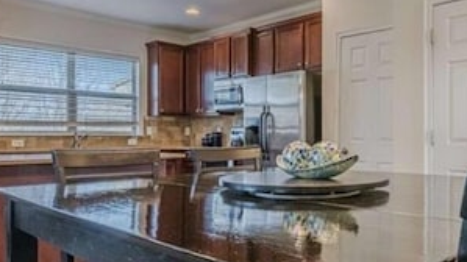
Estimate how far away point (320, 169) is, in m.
1.63
